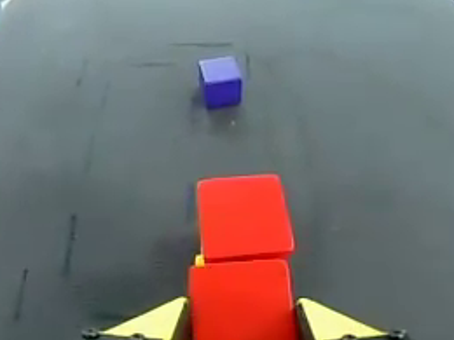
Question: Tell me the width of the purple cube in the real world. Answer in cm.
Answer: 3.4 cm

Question: Checking: how far is the bench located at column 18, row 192 from my camera right now, in cm?
Answer: 25.4 cm

